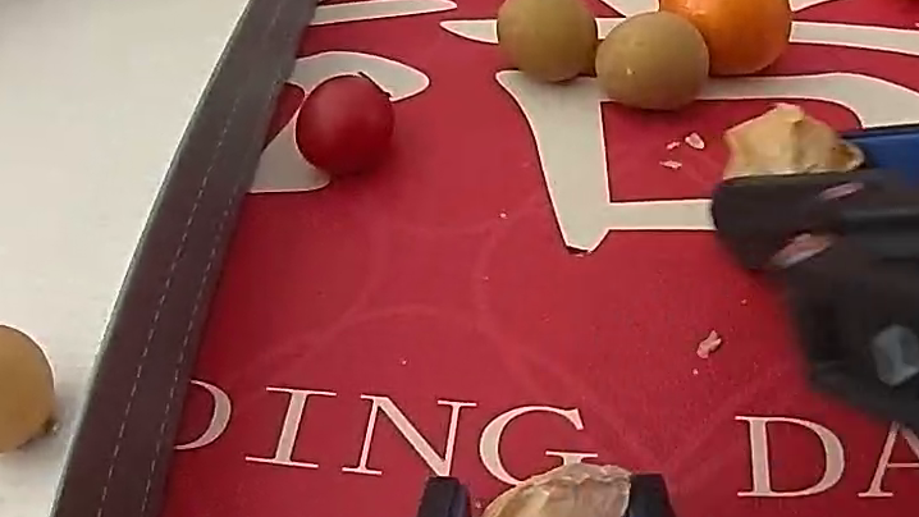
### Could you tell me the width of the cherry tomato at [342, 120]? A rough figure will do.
0.02 m.

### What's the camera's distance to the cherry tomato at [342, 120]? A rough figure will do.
0.17 m.

